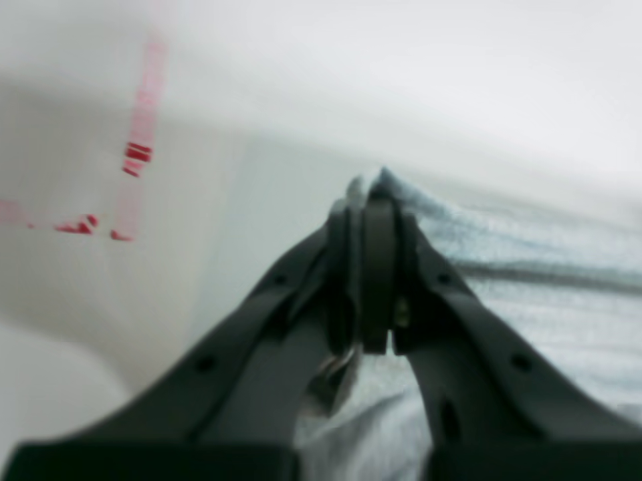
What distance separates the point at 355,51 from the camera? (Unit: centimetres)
Estimated at 22.3 cm.
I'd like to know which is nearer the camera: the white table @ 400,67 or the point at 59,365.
Looks like the point at 59,365.
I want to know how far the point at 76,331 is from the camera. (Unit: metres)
Its depth is about 0.177 m.
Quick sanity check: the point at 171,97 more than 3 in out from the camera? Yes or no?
yes
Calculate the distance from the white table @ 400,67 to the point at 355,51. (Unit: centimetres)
My estimate is 3.2 cm.
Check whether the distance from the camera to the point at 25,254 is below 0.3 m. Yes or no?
yes
